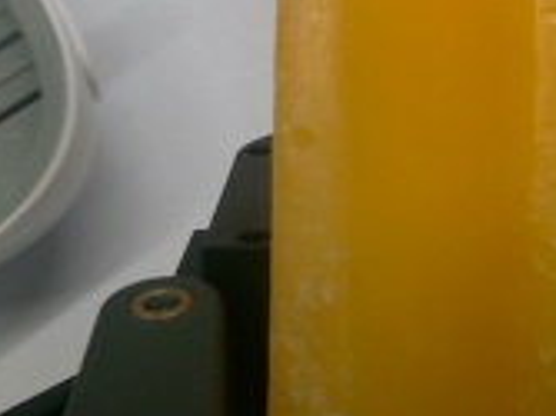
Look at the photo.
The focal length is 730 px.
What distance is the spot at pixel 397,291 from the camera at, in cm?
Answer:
7.0 cm
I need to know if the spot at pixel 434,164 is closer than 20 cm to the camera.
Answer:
Yes
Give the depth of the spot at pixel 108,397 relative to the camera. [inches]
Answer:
2.6 in
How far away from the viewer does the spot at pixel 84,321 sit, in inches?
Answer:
8.3 in
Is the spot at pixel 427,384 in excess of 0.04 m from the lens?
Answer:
Yes
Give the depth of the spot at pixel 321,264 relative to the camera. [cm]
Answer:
7.2 cm
